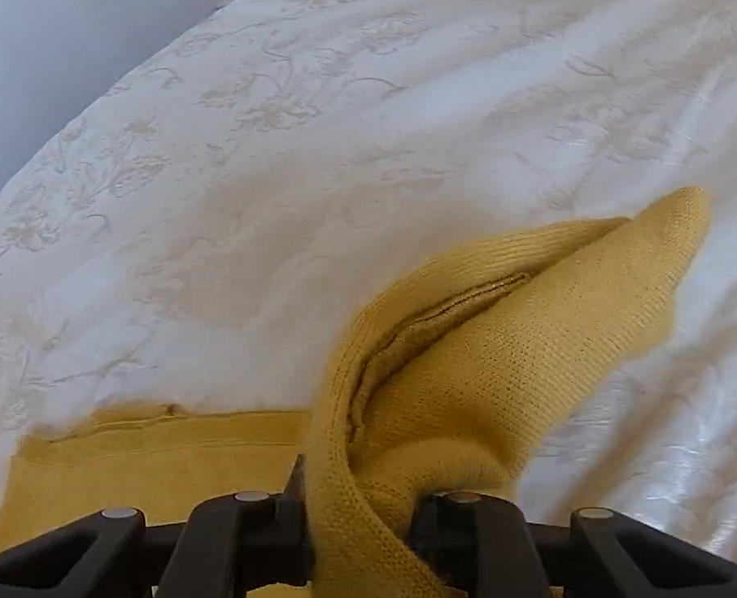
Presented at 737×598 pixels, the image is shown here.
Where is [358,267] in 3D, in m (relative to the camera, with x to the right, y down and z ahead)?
(-0.006, -0.017, 0.336)

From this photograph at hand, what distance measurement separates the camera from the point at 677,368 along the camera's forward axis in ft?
0.771

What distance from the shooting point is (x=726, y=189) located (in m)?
0.282

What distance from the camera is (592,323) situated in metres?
0.156

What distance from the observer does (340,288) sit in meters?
0.332

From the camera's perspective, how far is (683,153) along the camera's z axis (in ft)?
1.012

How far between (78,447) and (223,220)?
0.184m

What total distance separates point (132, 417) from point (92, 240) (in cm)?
21.6

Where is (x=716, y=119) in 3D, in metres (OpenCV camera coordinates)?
(0.210, -0.111, 0.313)

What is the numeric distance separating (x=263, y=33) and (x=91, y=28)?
2.944ft

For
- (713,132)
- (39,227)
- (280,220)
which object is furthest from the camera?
(39,227)

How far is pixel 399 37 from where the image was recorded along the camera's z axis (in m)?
0.513

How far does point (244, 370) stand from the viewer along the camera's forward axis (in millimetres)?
323

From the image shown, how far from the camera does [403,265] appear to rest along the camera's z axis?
1.070 feet

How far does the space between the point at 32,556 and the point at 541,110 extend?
376 millimetres

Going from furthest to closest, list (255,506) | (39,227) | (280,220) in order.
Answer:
(39,227) → (280,220) → (255,506)

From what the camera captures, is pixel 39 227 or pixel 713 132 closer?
pixel 713 132

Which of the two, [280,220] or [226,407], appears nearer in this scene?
[226,407]

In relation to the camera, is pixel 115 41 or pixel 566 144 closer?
pixel 566 144

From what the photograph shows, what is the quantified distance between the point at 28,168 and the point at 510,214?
608 mm

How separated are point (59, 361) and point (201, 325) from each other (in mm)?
125

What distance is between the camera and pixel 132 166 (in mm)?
545

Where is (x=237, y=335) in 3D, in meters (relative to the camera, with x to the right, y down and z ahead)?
(-0.075, 0.020, 0.340)
